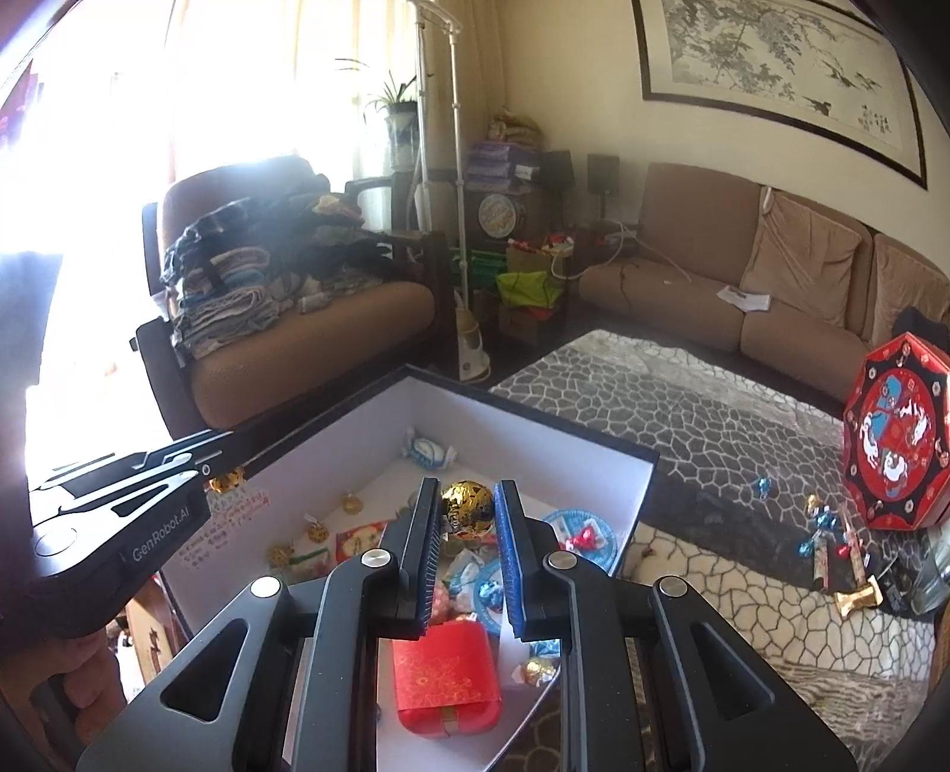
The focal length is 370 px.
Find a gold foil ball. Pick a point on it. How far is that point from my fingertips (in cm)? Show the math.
Where the fingertips would meet: pixel (469, 494), depth: about 12.9 cm
Gold foil ball: pixel (469, 505), depth: about 11.8 cm
Forward = object depth - fingertip depth = 11.8 - 12.9 = -1.1 cm
Right of the fingertips: about 0.0 cm
Down from the fingertips: about 0.0 cm
Straight-line distance = sqrt(forward^2 + right^2 + down^2) = sqrt((-1.1)^2 + 0.0^2 + 0.0^2) = 1.1 cm
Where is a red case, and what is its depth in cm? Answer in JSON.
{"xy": [446, 682], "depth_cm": 16.1}
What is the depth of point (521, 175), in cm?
167.2
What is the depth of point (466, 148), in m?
1.73
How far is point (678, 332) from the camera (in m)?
1.04
